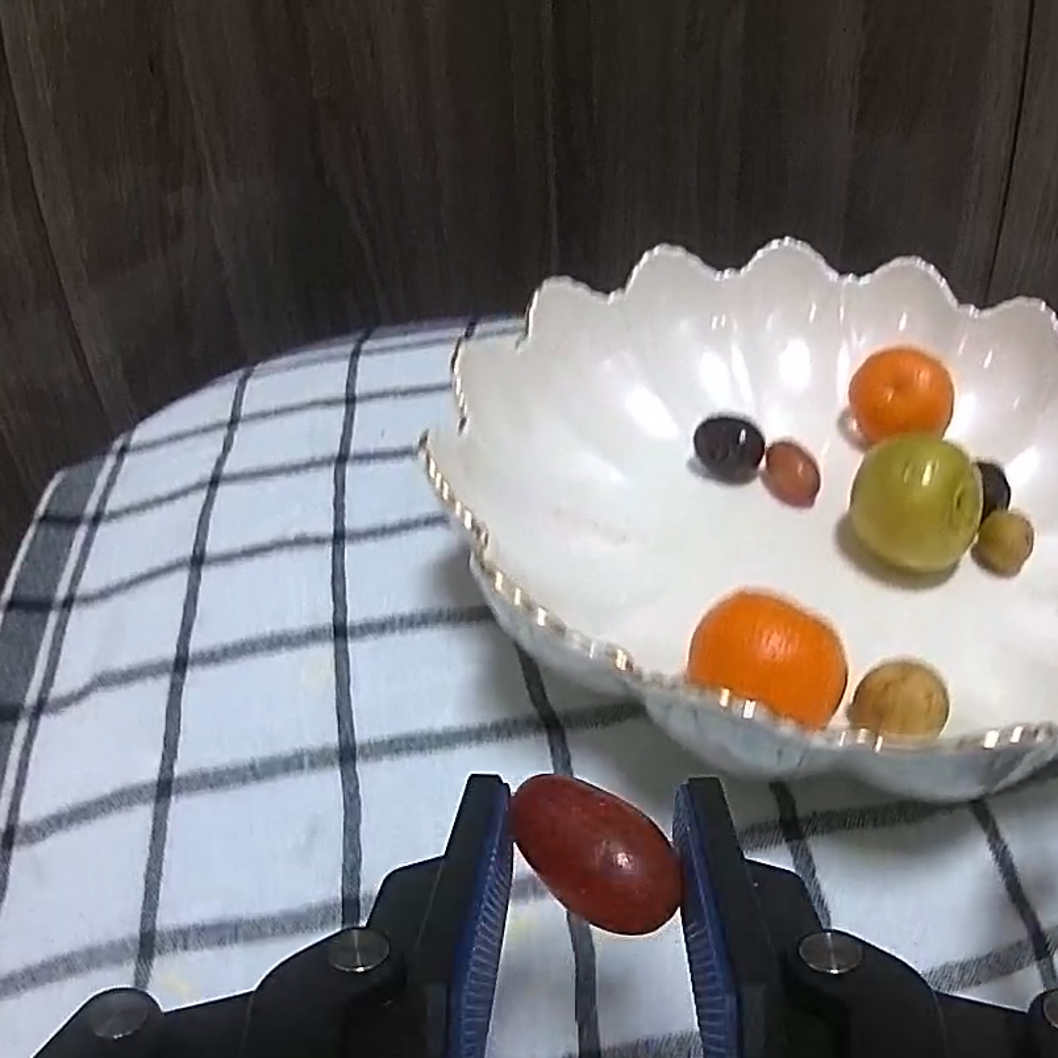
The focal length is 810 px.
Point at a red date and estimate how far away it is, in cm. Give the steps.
Position in the image: (590, 842)
Endpoints: (553, 894), (638, 809)
Size in the image = sqrt((638 - 553)**2 + (894 - 809)**2) = 120 px
True size ~ 1.8 cm
Distance = focal length * true size / size in the image = 810 * 1.8 / 120 = 12.2 cm
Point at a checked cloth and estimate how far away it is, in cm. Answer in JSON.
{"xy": [246, 677], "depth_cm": 25.5}
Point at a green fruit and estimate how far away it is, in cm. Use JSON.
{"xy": [919, 487], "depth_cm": 25.1}
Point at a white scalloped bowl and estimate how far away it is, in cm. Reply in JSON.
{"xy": [590, 516], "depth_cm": 29.9}
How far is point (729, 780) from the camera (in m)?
0.228
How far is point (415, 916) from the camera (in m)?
0.083
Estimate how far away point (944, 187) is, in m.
0.467
